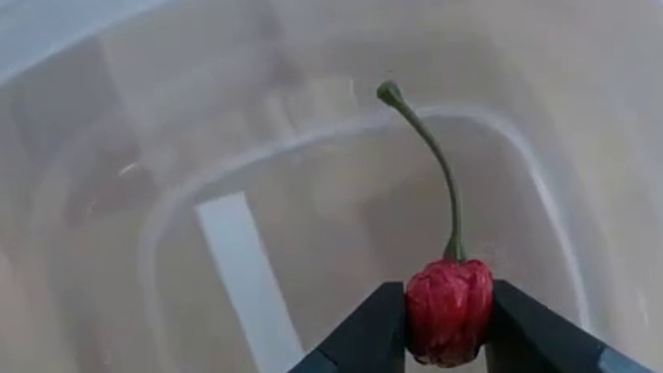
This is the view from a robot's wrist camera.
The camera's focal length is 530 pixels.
Operator: How far does point <66, 140> sit from point <190, 339>?
A: 3.0 centimetres B: 5.9 centimetres
Robot: B
Operator: Which lies at a shorter distance from the camera: point <305, 170> or the small red cherry @ <448, 311>?
A: point <305, 170> B: the small red cherry @ <448, 311>
Robot: B
Operator: Let me know the depth of point <66, 140>.
A: 5.7 centimetres B: 22.3 centimetres C: 9.0 centimetres D: 14.2 centimetres
Robot: D
Operator: Please tell me the depth of point <367, 92> as seen from the camera.
A: 13.2 centimetres B: 45.0 centimetres C: 83.2 centimetres D: 24.4 centimetres
Robot: A
Operator: I want to know how far point <305, 191> is from the small red cherry @ <448, 311>.
A: 1.8 centimetres B: 2.6 centimetres C: 5.4 centimetres D: 3.7 centimetres
Robot: C
Operator: camera to point <190, 339> distance pls
A: 14.1 centimetres B: 57.4 centimetres C: 28.5 centimetres
Robot: A
